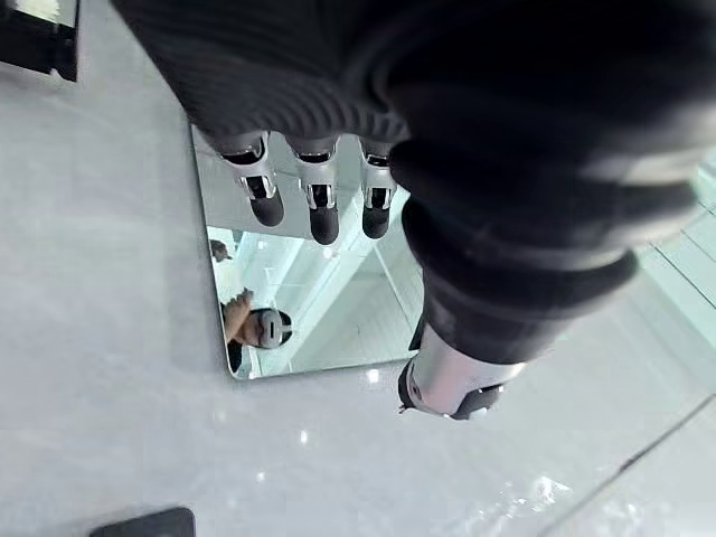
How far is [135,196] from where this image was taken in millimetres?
336

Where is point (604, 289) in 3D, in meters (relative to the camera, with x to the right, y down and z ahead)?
(0.045, 0.002, 0.065)

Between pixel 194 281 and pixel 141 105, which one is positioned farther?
pixel 141 105

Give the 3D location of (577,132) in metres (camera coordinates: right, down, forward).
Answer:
(0.029, -0.020, 0.046)

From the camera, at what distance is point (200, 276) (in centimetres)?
32.1

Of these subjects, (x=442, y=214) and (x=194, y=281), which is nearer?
(x=442, y=214)

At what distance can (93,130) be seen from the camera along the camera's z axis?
0.355m

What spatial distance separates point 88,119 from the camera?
14.15 inches

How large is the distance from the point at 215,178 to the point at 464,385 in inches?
15.67

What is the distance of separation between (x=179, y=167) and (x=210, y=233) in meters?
0.102

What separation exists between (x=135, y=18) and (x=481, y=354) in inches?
3.94

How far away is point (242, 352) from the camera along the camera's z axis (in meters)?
0.296

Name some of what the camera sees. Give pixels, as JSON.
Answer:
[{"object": "wall mirror", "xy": [324, 301]}]

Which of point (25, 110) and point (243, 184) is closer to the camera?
point (243, 184)

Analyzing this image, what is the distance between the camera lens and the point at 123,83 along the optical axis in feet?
1.384

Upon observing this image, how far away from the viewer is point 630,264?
0.210 ft

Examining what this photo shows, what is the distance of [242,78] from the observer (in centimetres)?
7.5

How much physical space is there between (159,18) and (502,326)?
89 millimetres
